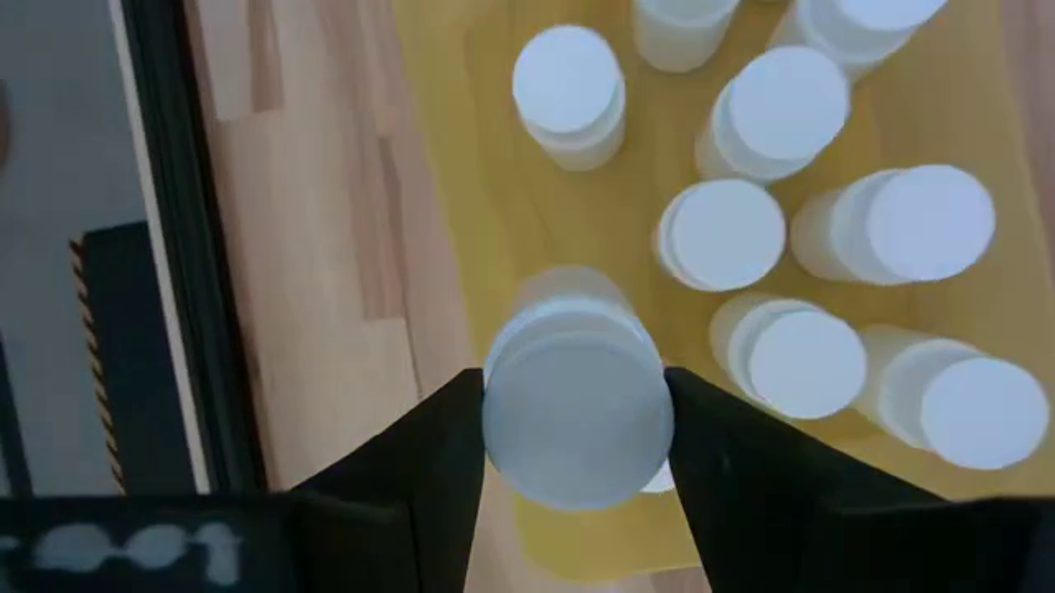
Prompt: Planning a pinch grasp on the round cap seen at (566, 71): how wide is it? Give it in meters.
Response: Approximately 0.035 m

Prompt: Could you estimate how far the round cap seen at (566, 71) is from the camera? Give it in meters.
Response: Approximately 0.178 m

